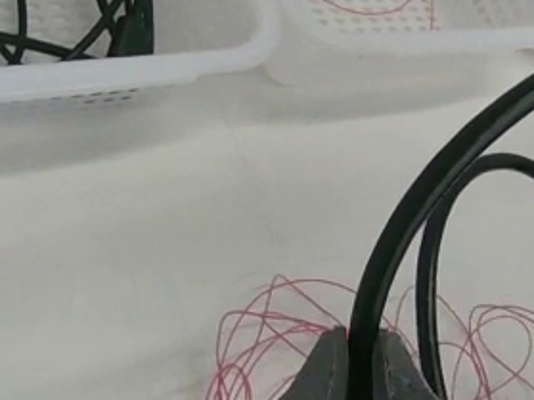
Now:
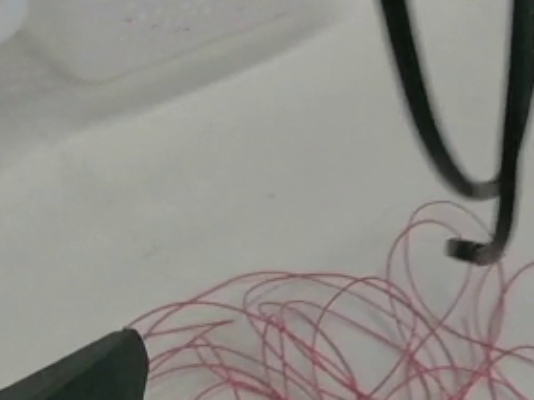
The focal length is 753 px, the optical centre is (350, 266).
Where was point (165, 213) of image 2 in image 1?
[301, 225]
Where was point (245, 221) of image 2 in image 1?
[361, 255]
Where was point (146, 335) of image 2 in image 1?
[256, 328]
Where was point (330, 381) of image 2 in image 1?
out of view
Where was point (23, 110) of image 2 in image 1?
[217, 87]
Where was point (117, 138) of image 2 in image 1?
[283, 141]
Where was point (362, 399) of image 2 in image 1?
out of view
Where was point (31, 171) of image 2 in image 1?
[208, 147]
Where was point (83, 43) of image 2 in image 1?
[294, 63]
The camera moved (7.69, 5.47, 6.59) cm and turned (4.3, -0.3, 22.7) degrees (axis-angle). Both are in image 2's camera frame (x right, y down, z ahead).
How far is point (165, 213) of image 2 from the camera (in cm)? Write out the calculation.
Match in image 1: (301, 225)
Lens distortion: small
With the camera's turn undone = (301, 225) rotated by (-4.3, 0.3, -22.7) degrees = (304, 301)
Disparity in x = 304 - 165 = 139 px
Pixels from centre = 304 - 350 = -46 px
Depth = (focal length · move right - pixels from centre · move ahead) / disparity = (753 · 7.69 - (-46) · 6.59) / 139 = (5790.57 - (-303.14)) / 139 = 6093.71 / 139 = 43.8 cm
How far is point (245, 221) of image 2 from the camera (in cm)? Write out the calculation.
Match in image 1: (361, 255)
Lens distortion: small
With the camera's turn undone = (361, 255) rotated by (-4.3, 0.3, -22.7) degrees = (371, 306)
Disparity in x = 371 - 245 = 126 px
Pixels from centre = 371 - 350 = 21 px
Depth = (focal length · move right - pixels from centre · move ahead) / disparity = (753 · 7.69 - 21 · 6.59) / 126 = (5790.57 - 138.39) / 126 = 5652.18 / 126 = 44.9 cm
